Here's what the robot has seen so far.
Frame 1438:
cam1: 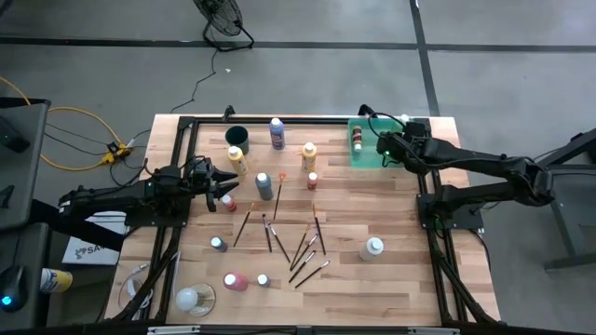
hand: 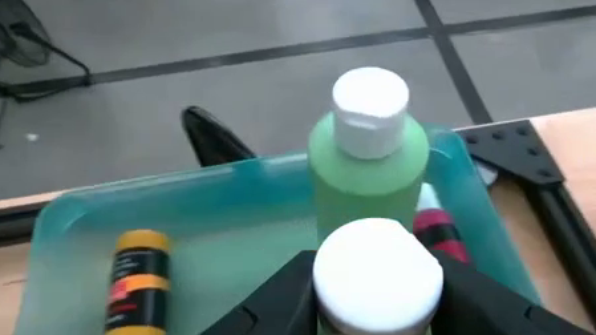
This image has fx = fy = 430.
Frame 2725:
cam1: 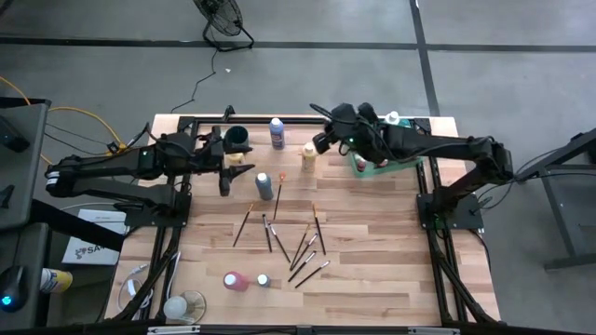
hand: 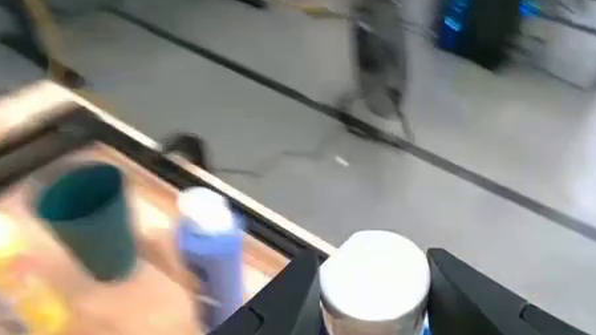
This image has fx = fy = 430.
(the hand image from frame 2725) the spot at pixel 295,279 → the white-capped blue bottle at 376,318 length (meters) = 0.02
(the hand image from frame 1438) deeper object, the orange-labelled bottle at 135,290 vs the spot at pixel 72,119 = spot at pixel 72,119
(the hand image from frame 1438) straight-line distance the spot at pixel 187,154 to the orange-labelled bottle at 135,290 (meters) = 1.30
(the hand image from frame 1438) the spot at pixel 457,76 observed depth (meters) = 1.68
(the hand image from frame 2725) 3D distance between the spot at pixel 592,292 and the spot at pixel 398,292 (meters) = 1.70
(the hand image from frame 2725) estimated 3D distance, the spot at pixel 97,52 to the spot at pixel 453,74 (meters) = 2.04
